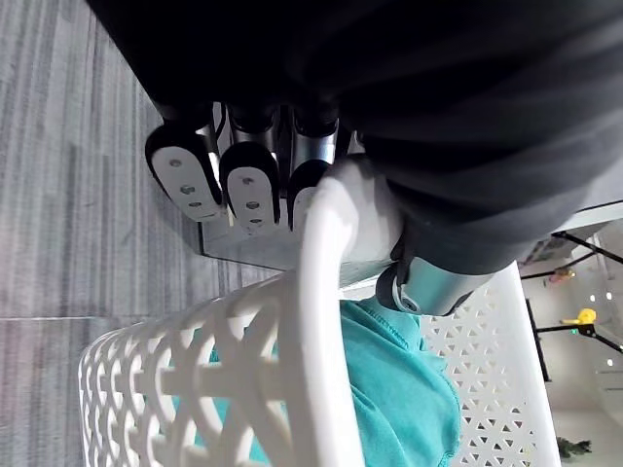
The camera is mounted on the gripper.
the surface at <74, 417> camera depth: 20.5 inches
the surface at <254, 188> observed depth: 4.2 inches
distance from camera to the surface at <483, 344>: 8.6 inches
